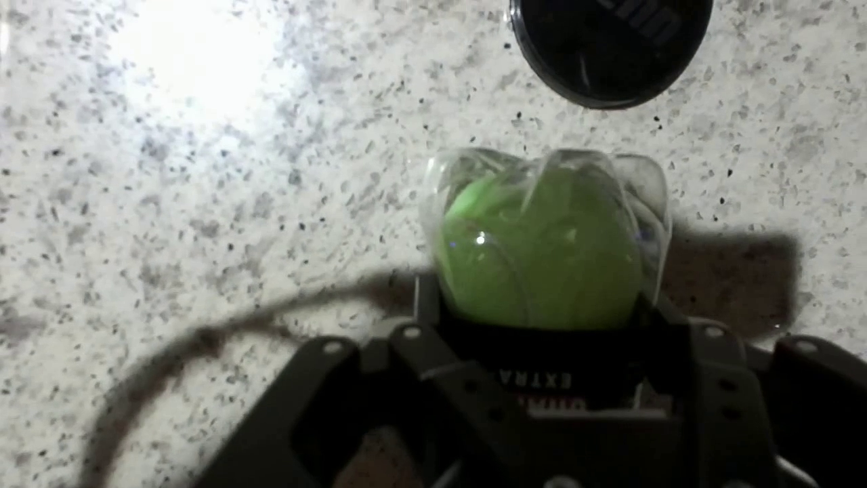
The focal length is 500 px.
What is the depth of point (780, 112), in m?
0.210
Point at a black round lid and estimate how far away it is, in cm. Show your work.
Pixel: (609, 49)
Endpoints: (523, 54), (693, 54)
Size in the image = 693 - 523 = 170 px
Actual size ≈ 6.7 cm
Distance from the camera = focal length * actual size / size in the image = 500 * 6.7 / 170 = 19.7 cm
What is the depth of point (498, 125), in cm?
19.4
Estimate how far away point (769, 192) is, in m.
0.215
